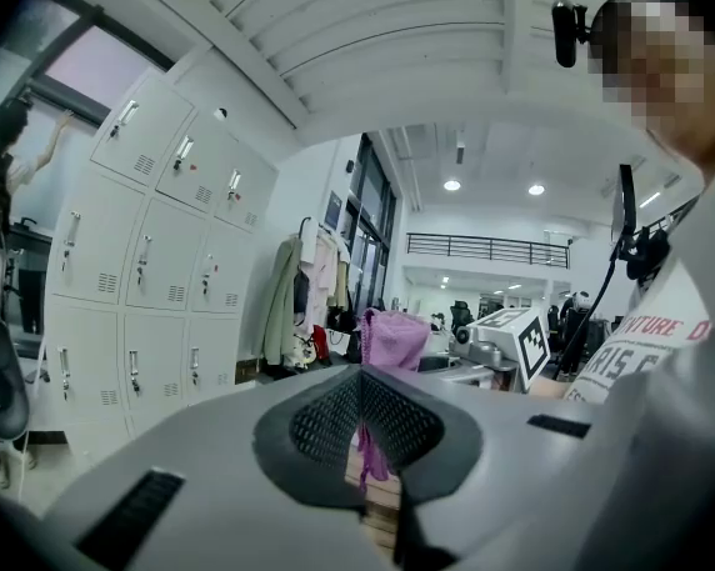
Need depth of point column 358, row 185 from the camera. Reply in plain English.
Estimated at 3.79 m.

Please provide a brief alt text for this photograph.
Wide-angle gripper view of a room with lockers

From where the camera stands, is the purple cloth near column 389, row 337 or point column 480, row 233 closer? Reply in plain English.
The purple cloth near column 389, row 337 sits closer.

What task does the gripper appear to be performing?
Handling a piece of fabric

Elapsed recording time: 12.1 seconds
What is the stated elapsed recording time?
12.1 seconds

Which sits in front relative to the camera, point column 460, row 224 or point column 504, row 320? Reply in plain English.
Point column 504, row 320 is closest.

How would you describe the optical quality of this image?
The image has strong wide-angle distortion with dark corners, and the indoor scene is adequately lit.

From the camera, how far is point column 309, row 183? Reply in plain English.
Looks like 1.98 m.

